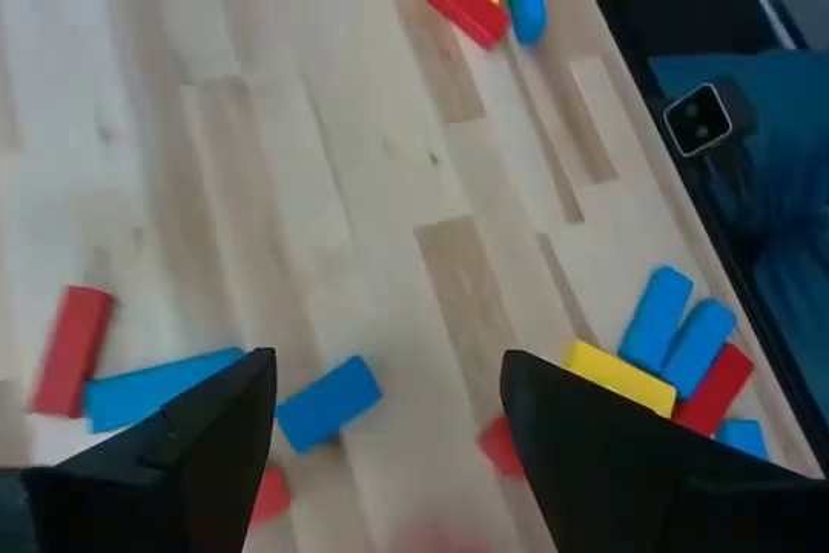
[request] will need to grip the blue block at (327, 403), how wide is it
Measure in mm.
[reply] Probably around 30 mm.
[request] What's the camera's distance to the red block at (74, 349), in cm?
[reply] Maybe 28.7 cm.
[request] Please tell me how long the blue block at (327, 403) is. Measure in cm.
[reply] 6.2 cm.
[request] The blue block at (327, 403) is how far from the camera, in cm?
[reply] Close to 28.6 cm.
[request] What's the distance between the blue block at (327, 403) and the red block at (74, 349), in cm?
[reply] About 15.0 cm apart.
